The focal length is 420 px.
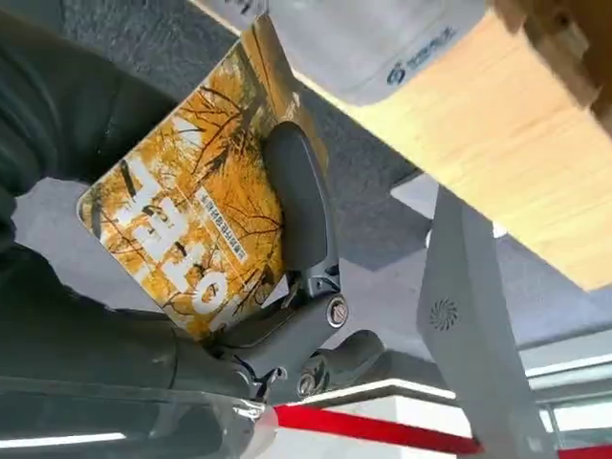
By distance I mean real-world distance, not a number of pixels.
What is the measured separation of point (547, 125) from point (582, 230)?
160 millimetres

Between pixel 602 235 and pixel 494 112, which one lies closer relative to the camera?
pixel 494 112

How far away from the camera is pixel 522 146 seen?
289 millimetres

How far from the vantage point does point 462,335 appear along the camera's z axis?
1185mm

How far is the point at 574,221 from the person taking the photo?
367 mm

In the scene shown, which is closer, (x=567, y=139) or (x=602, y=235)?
(x=567, y=139)

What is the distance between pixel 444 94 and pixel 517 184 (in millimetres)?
120

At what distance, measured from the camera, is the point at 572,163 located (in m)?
0.30

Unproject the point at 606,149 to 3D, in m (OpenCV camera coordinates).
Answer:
(0.215, -0.057, 0.292)

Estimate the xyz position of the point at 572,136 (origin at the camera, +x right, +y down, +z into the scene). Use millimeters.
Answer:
(183, -64, 281)

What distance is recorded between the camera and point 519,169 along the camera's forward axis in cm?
30.8

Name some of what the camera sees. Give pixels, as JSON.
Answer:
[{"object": "yellow card", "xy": [189, 220]}, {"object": "sensor", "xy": [373, 39]}]

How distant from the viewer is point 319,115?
4.361ft

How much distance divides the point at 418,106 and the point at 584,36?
0.15 meters

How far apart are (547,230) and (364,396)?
3.44 m

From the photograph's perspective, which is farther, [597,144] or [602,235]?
[602,235]

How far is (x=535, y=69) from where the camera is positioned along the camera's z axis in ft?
0.77

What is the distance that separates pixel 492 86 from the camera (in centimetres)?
24.5
